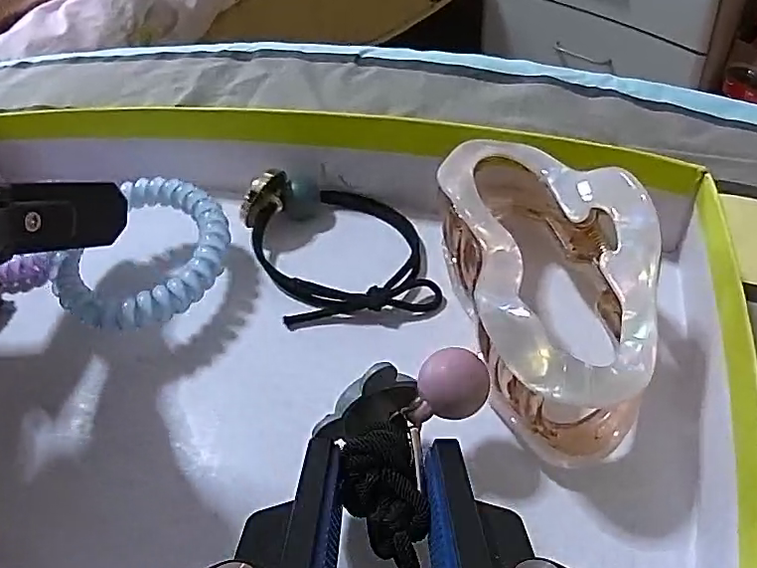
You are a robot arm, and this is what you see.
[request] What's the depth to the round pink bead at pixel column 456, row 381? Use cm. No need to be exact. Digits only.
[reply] 12
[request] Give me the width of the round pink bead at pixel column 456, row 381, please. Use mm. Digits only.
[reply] 15
